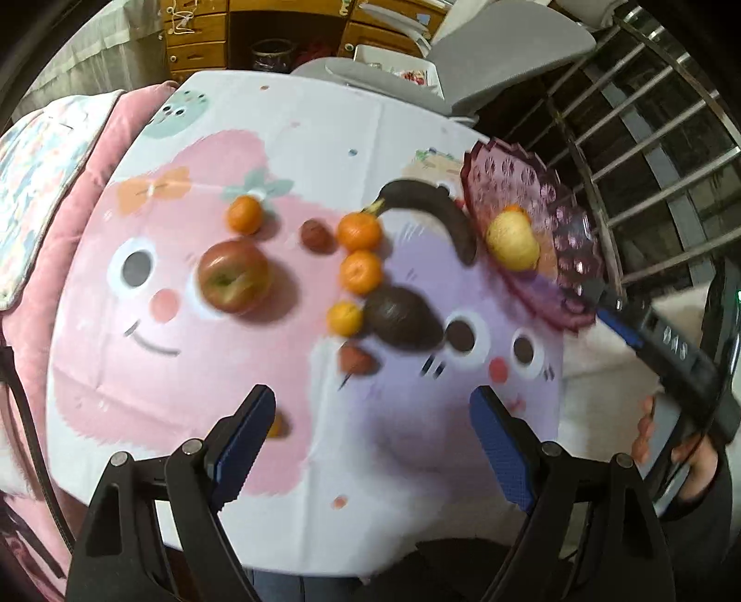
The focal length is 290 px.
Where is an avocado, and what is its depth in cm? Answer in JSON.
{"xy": [401, 316], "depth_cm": 23.8}
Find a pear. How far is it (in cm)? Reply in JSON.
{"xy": [512, 241], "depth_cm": 28.8}
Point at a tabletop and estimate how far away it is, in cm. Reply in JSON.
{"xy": [295, 139], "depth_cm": 30.5}
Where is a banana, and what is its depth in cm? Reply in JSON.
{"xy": [440, 213], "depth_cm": 31.4}
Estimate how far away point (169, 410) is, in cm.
20.8
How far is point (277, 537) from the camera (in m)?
0.207
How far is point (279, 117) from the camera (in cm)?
30.7
